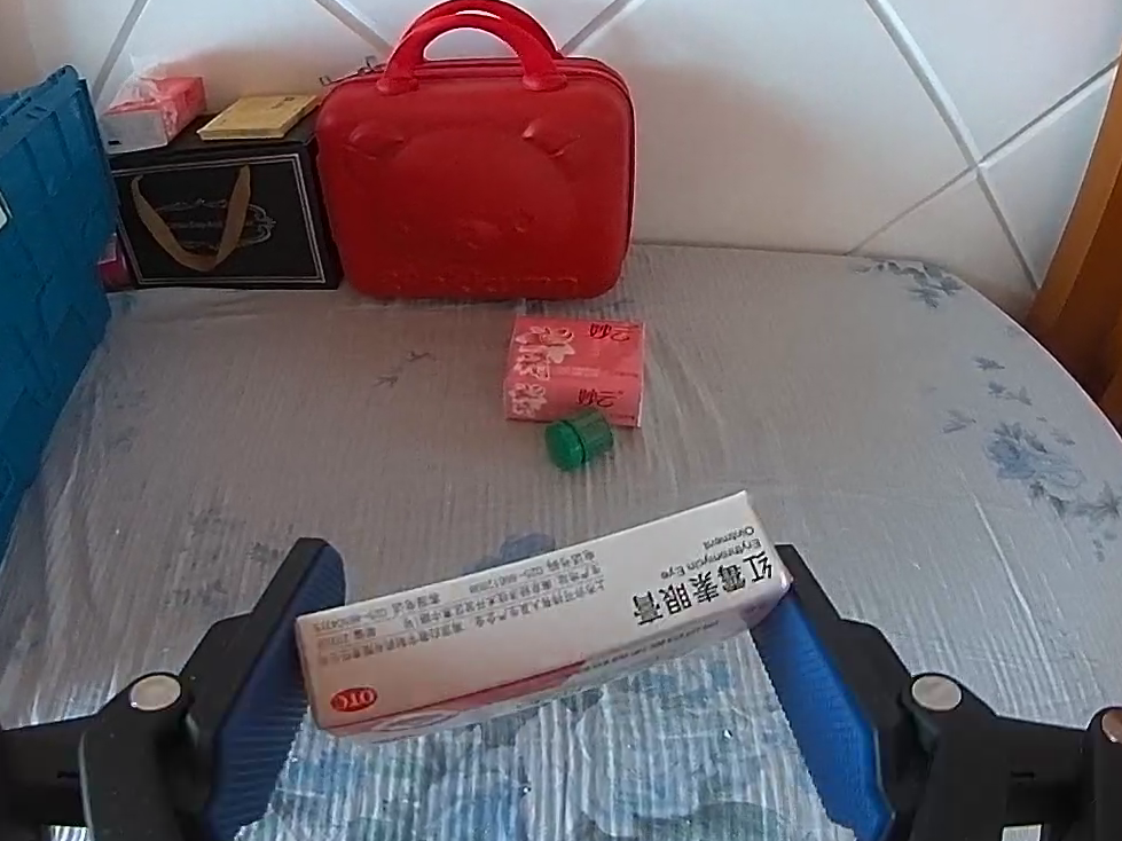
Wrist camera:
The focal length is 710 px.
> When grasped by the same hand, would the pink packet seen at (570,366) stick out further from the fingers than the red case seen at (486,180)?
No.
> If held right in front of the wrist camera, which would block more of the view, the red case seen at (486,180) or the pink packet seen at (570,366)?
The red case.
